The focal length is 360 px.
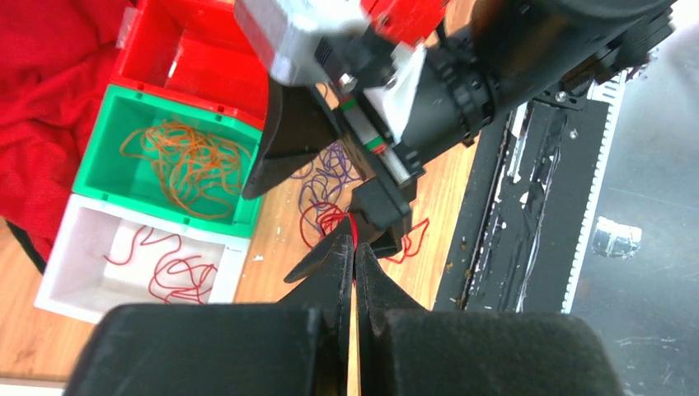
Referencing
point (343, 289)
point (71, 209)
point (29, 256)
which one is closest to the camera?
point (343, 289)

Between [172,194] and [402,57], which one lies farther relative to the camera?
[172,194]

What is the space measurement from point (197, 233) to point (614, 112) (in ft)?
1.743

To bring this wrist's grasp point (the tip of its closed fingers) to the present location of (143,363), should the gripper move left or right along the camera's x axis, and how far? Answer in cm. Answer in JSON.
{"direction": "left", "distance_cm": 1.8}

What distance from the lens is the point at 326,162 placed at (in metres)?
0.450

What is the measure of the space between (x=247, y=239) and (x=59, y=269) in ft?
0.620

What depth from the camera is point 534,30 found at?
0.433 feet

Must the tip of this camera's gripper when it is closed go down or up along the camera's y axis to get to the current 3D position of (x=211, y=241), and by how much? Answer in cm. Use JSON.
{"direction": "down", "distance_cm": 2.3}

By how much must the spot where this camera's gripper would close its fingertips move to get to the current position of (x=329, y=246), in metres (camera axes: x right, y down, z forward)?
(-0.014, 0.006, 0.048)

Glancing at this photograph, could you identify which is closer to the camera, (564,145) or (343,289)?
(343,289)

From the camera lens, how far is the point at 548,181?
0.452 metres

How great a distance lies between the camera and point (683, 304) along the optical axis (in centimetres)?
44.4

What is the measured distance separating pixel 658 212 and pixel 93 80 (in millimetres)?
727

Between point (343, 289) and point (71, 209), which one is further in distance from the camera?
point (71, 209)

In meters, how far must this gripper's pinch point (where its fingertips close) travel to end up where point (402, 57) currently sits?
0.076

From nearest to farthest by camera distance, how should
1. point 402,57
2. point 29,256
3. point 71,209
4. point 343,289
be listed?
point 343,289 → point 402,57 → point 71,209 → point 29,256

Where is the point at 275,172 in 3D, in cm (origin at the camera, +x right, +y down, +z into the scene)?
(-5.5, -2.0, 24.4)

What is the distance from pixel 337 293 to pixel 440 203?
381 mm

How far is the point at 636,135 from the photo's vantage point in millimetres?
459

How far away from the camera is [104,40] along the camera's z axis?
0.407 m

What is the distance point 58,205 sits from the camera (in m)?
0.400

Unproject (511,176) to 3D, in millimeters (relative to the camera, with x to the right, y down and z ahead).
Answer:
(200, -32, 455)

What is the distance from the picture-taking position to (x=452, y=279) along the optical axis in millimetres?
448

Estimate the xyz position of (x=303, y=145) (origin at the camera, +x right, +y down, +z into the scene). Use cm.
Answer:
(-3.5, -3.8, 23.9)

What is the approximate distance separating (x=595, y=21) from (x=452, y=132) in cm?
8.1

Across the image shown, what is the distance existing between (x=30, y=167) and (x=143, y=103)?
16.3 centimetres

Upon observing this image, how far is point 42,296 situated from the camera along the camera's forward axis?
14.06 inches
